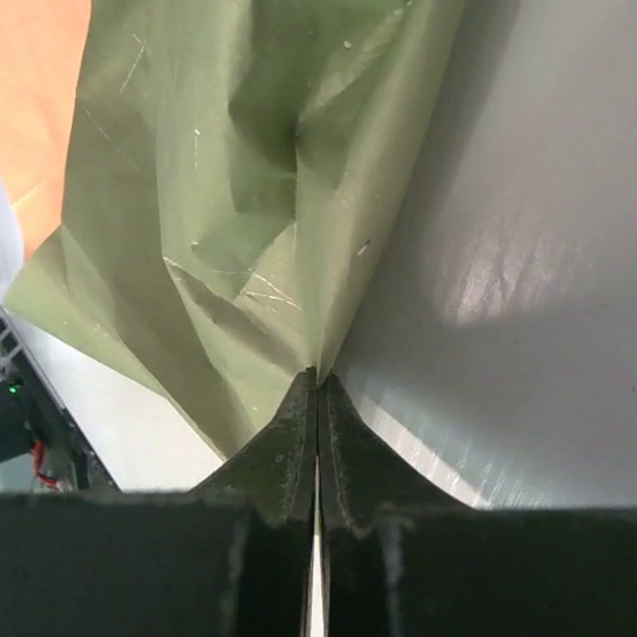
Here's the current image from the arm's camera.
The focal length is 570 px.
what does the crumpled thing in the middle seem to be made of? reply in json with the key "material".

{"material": "paper"}

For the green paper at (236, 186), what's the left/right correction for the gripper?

Left: 0.019 meters

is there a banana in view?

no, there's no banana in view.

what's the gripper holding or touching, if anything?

it's pinching a creased green sheet that looks like paper between its tips.

